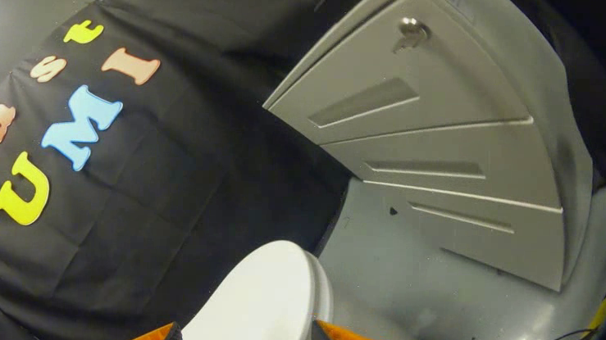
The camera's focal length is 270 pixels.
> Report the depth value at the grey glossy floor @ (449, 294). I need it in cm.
Approximately 51cm
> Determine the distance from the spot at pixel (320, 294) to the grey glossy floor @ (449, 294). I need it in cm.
Approximately 49cm
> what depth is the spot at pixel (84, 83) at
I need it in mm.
Approximately 861mm
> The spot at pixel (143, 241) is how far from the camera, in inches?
Approximately 34in
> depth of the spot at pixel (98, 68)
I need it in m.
Approximately 0.90m
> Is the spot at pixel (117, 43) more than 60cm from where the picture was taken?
Yes
